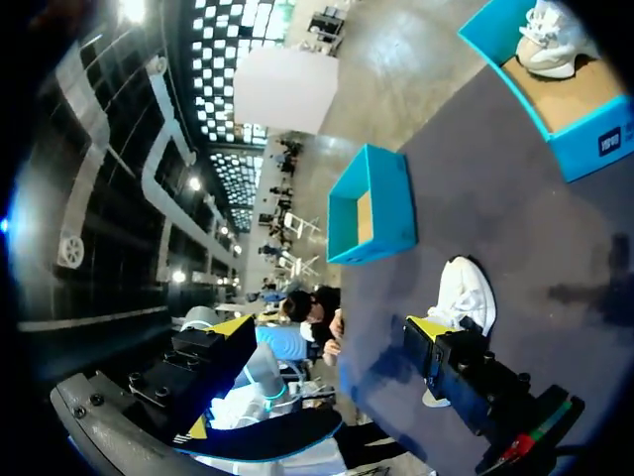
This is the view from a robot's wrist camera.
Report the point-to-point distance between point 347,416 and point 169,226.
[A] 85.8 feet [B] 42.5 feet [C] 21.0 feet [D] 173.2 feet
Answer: [C]
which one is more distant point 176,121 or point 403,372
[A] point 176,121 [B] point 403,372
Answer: [A]
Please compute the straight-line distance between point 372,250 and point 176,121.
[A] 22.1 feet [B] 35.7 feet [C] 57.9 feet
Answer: [A]
